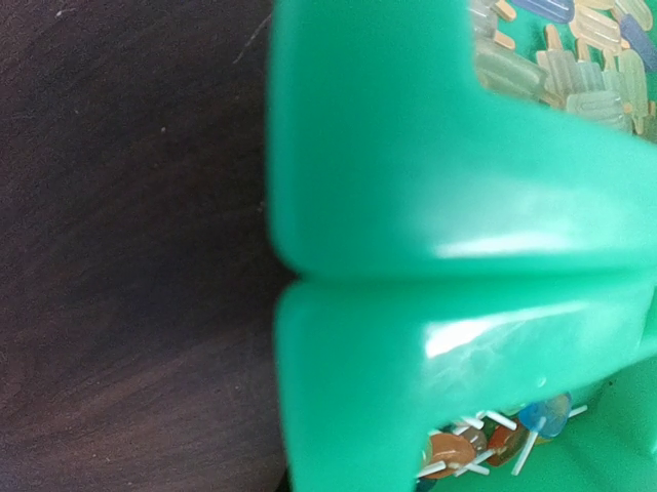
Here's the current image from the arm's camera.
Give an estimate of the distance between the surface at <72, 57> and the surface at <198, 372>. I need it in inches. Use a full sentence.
The 3D distance between the surface at <72, 57> and the surface at <198, 372> comes to 6.0 inches.

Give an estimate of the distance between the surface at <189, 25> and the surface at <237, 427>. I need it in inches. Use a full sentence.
The 3D distance between the surface at <189, 25> and the surface at <237, 427> comes to 6.9 inches.

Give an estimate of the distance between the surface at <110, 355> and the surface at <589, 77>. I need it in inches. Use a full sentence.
The 3D distance between the surface at <110, 355> and the surface at <589, 77> comes to 8.8 inches.

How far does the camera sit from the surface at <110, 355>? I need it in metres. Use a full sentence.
The surface at <110, 355> has a depth from the camera of 0.131 metres.

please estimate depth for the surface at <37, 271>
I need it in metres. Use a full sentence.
The camera is separated from the surface at <37, 271> by 0.119 metres.

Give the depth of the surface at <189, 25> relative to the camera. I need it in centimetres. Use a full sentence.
Measured from the camera, the surface at <189, 25> is 10.8 centimetres away.

